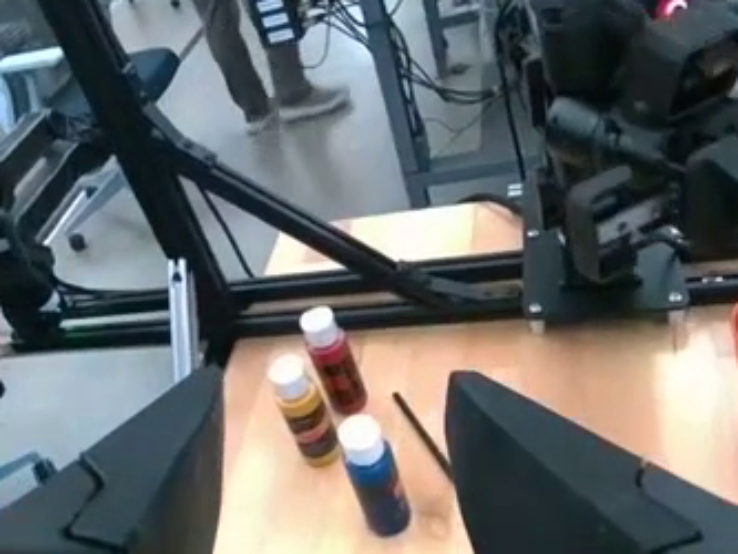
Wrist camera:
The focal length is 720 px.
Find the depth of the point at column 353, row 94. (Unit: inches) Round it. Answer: Approx. 123 inches.
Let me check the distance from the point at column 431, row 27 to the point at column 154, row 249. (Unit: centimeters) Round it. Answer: Approx. 145 centimeters.
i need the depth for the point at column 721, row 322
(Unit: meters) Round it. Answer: Approx. 0.60 meters.
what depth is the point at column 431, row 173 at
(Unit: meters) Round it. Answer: Approx. 2.02 meters.
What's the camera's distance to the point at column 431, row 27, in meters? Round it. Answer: Approx. 3.00 meters.
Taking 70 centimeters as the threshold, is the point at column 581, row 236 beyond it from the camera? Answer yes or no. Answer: No.
